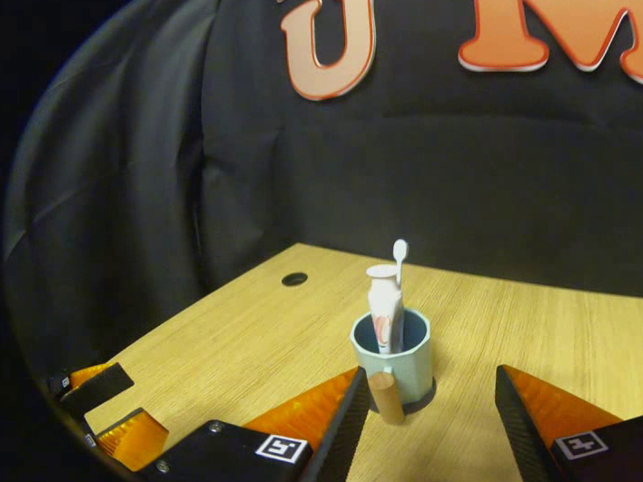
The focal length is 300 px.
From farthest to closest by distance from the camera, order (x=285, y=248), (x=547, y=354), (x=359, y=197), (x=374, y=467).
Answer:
(x=285, y=248)
(x=359, y=197)
(x=547, y=354)
(x=374, y=467)

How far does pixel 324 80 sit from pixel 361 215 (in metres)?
0.27

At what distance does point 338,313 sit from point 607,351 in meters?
0.40

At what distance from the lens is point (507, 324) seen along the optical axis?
32.2 cm

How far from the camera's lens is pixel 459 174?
1.097ft

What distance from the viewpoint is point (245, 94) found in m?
0.53

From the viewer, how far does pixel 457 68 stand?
255 millimetres

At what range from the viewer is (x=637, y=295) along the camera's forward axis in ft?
0.74

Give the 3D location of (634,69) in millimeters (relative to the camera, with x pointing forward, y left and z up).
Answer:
(106, -279, 216)

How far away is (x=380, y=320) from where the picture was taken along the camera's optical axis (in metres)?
0.20

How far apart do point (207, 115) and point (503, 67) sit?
671mm

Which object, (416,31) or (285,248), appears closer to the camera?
(416,31)

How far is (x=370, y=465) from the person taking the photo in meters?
0.19

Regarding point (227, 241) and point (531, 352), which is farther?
point (227, 241)

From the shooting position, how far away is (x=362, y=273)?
21.06 inches

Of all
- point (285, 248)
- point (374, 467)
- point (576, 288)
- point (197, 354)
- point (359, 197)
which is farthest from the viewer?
point (285, 248)

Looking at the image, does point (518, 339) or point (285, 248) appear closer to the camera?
point (518, 339)

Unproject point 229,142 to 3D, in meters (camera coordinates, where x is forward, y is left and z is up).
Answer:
(0.651, 0.242, 0.259)

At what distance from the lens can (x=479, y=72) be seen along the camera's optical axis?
0.791 feet

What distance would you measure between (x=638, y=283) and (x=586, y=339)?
0.14 m

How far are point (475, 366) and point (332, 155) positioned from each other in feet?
1.33

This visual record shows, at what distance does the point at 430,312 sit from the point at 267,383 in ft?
0.85

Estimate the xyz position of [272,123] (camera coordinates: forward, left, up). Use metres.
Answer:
(0.517, 0.110, 0.248)
